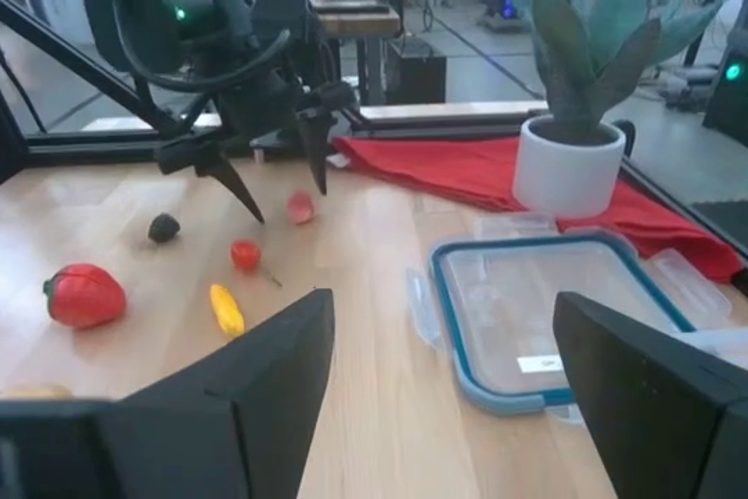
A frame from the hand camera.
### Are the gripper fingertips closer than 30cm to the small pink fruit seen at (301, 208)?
no

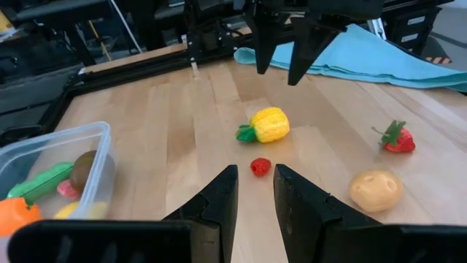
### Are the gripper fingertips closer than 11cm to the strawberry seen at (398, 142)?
no

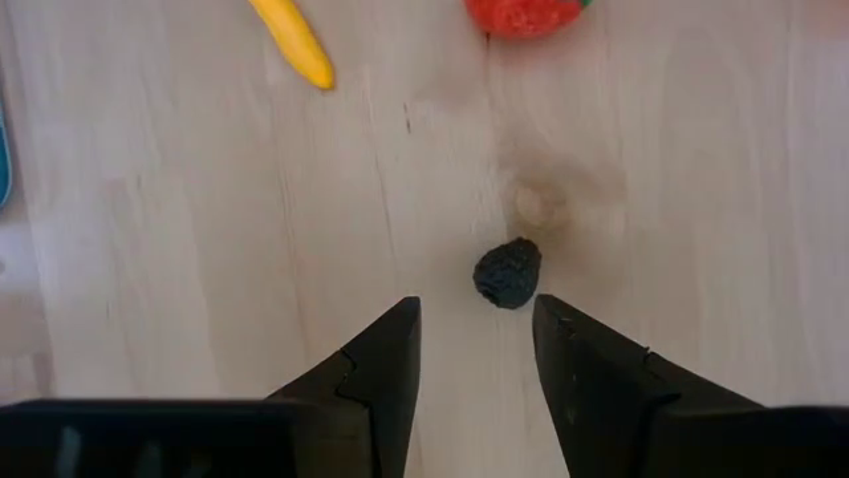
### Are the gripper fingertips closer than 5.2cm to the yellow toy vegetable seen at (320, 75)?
no

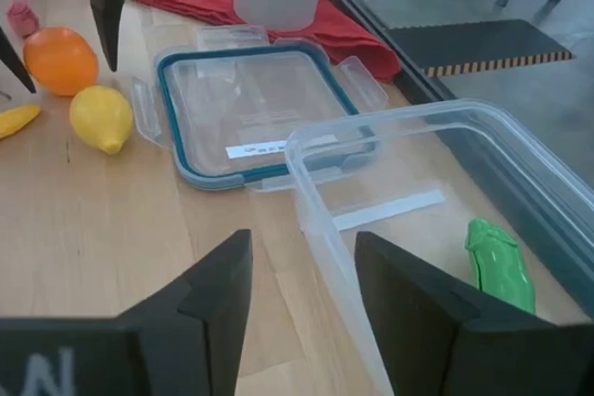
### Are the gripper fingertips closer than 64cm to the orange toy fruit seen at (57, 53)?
yes

